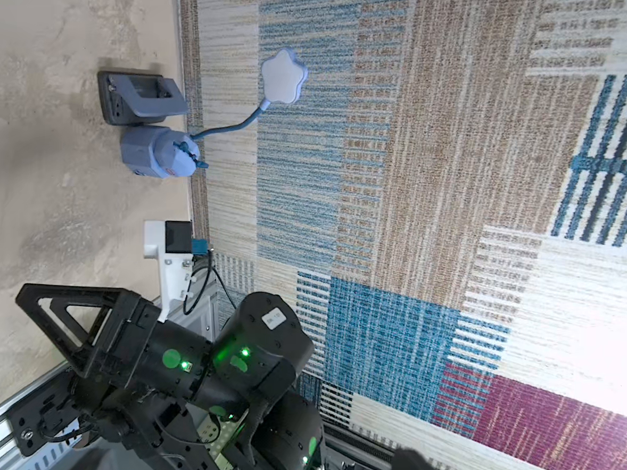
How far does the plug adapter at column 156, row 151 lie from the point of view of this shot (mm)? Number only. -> 439
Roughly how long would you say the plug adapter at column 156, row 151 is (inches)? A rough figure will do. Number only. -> 4
